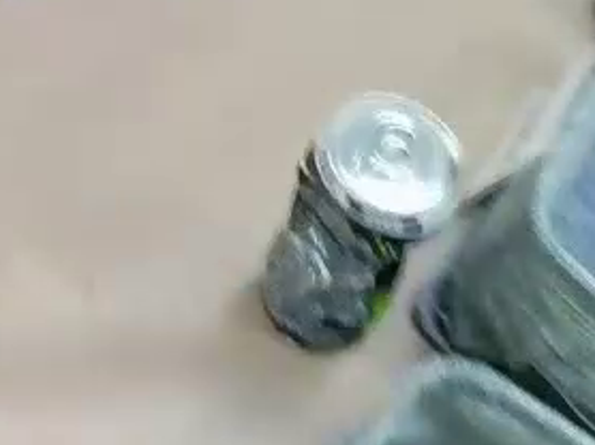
Prompt: How much more distant from the viewpoint is pixel (88, 39) than pixel (193, 362)?
A: 2.3 cm B: 9.7 cm C: 3.7 cm D: 6.0 cm
Response: B

Prompt: Which is further off, the Plastic basket located at (561, 326) or pixel (43, 58)?
A: the Plastic basket located at (561, 326) B: pixel (43, 58)
Response: B

Prompt: Which one's further back, pixel (574, 123) or pixel (382, 144)?
A: pixel (382, 144) B: pixel (574, 123)
Response: B

Prompt: Please determine how far apart the Plastic basket located at (561, 326) and pixel (193, 362) are.
A: 16.8 cm B: 4.2 cm C: 8.4 cm
Response: A

Prompt: Which has the lower depth value, pixel (281, 180) or pixel (409, 71)?
A: pixel (409, 71) B: pixel (281, 180)
Response: B

Prompt: Give an estimate of the distance between pixel (88, 39) and pixel (409, 71).
A: 210.4 cm B: 20.7 cm C: 97.1 cm D: 44.9 cm
Response: B

